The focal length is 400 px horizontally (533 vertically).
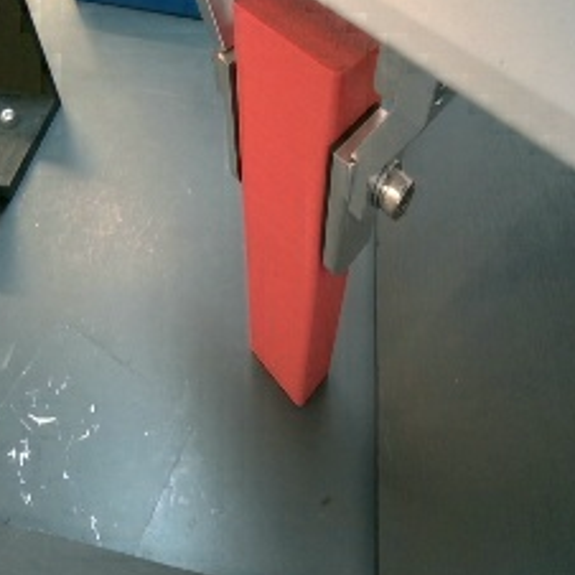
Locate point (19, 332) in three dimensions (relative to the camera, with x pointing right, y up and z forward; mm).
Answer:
(-155, -19, 224)

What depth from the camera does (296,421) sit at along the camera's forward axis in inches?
8.47

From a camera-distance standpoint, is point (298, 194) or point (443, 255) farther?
point (443, 255)

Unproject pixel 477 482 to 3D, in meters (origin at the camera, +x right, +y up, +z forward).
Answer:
(0.077, -0.059, 0.163)

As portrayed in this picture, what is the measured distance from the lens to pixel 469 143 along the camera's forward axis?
0.758ft

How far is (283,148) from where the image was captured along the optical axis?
126 mm

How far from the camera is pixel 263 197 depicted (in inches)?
5.80

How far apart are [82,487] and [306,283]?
137 mm

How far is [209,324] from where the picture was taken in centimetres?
23.5

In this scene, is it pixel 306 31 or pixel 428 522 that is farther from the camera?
pixel 428 522

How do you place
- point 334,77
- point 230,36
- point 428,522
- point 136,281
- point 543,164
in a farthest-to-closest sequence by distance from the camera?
point 136,281 > point 543,164 > point 428,522 > point 230,36 > point 334,77

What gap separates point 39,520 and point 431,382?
0.19 m

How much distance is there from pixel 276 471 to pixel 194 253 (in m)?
0.12

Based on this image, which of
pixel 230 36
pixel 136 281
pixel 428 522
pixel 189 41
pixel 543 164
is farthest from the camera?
pixel 189 41

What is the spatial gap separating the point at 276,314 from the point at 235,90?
81 mm

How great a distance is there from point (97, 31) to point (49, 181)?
0.14 meters

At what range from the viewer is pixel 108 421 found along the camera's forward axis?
0.21 m

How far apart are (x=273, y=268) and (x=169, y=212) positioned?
12.8cm

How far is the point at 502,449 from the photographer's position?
0.526 ft

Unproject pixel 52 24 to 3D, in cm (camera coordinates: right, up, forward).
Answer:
(-21.4, 18.0, 34.8)

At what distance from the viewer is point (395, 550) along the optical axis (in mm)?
177

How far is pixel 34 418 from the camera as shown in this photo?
0.20 metres

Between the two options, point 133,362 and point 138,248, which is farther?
point 138,248
